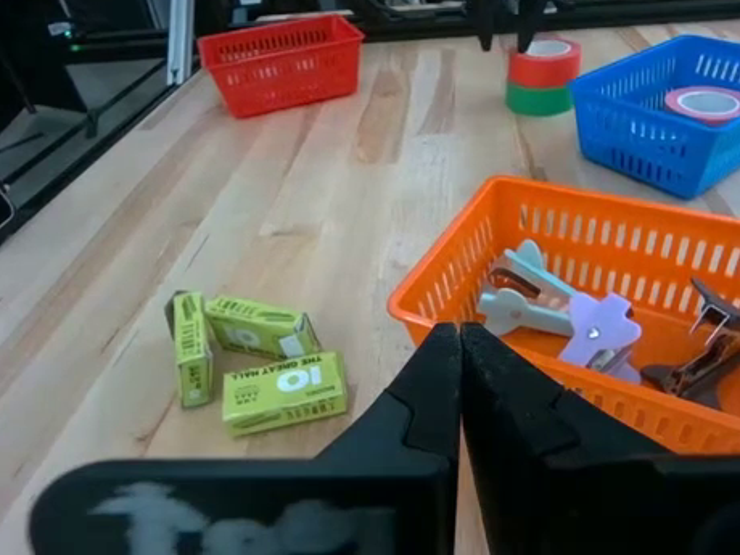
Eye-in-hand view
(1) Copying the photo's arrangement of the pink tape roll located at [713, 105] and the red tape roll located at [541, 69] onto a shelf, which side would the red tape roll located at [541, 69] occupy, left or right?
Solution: Left.
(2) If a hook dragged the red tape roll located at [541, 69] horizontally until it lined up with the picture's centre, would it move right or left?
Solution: Left.
